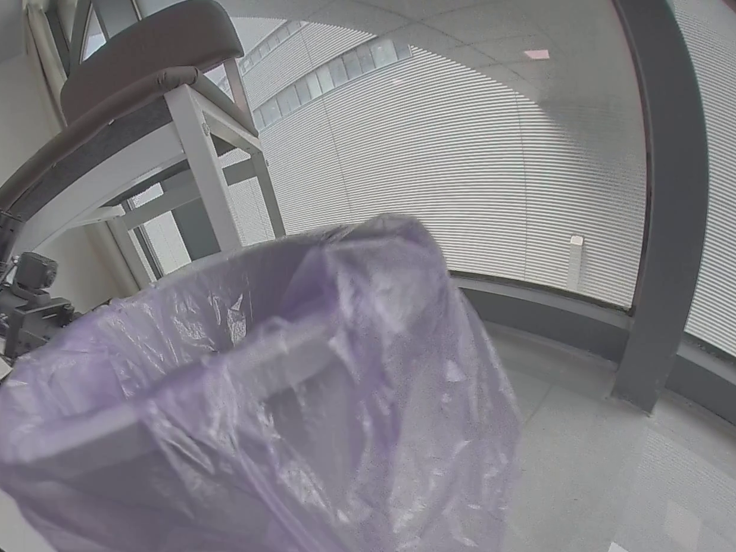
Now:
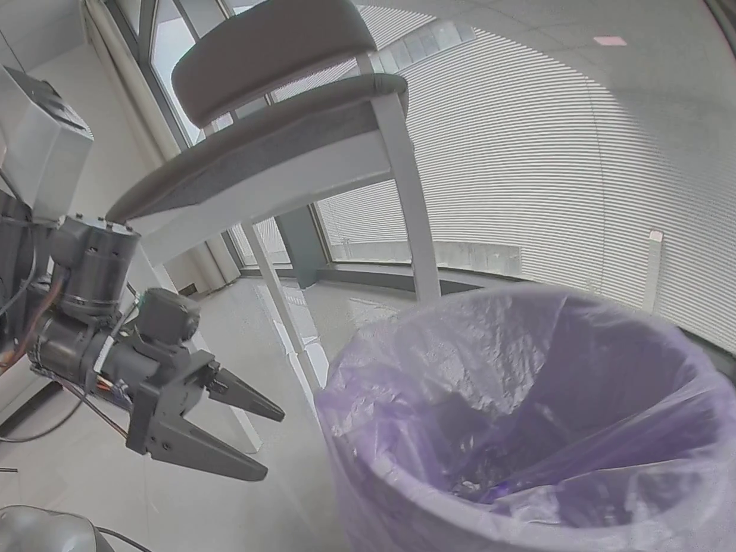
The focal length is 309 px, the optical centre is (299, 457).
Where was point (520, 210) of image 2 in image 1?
[392, 194]
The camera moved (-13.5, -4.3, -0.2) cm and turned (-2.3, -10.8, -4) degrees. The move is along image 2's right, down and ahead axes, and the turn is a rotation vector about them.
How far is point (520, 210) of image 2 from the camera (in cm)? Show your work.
Same point in image 1: (392, 194)
Lens distortion: too large to triangulate
Depth by eye ≈ 44.7 cm
